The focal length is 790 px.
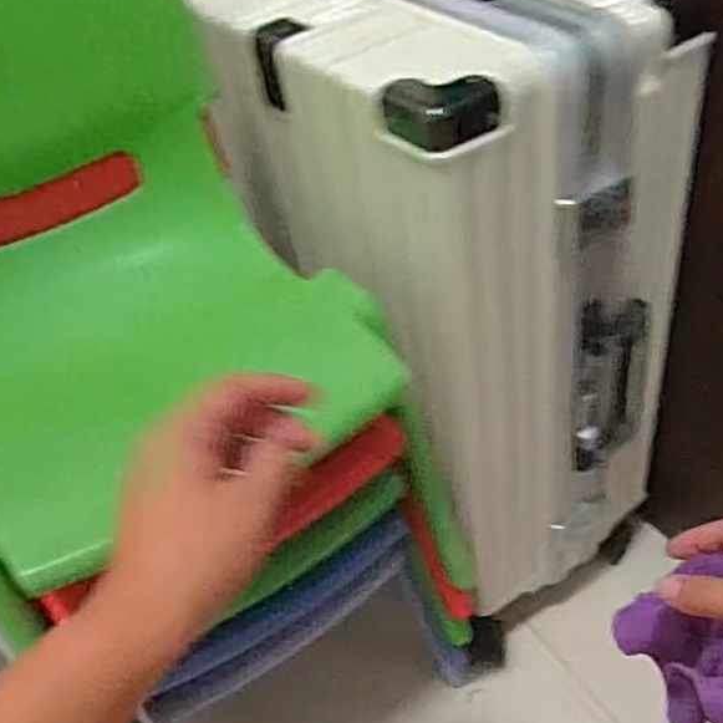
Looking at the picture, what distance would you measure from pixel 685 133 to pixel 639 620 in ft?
1.37

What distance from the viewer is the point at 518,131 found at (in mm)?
548

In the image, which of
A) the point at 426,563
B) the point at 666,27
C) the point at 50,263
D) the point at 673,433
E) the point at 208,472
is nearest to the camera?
the point at 208,472

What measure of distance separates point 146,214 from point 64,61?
111 mm

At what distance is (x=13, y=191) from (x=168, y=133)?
120mm

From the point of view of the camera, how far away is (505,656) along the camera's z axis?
0.92 meters

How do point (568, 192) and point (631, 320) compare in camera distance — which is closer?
point (568, 192)

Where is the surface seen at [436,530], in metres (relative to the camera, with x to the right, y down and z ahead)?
(0.069, 0.155, 0.706)

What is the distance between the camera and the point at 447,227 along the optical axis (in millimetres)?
565

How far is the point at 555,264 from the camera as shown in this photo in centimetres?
62.8

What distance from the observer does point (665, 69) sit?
2.008 feet

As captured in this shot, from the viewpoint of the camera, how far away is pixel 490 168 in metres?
0.55

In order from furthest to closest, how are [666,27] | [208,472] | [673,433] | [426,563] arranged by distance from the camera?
[673,433] → [426,563] → [666,27] → [208,472]

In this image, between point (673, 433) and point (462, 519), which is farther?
point (673, 433)

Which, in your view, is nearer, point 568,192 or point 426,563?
point 568,192

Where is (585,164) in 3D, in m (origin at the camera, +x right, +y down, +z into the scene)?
(0.166, -0.141, 0.597)

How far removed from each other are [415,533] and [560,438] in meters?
0.17

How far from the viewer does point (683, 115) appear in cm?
65.0

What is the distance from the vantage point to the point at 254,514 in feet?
1.10

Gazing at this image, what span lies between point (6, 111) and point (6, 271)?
109mm

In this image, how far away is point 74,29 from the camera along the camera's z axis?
63.1 cm

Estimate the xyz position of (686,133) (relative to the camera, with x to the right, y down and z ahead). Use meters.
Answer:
(0.269, -0.184, 0.663)

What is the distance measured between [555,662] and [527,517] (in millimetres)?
239
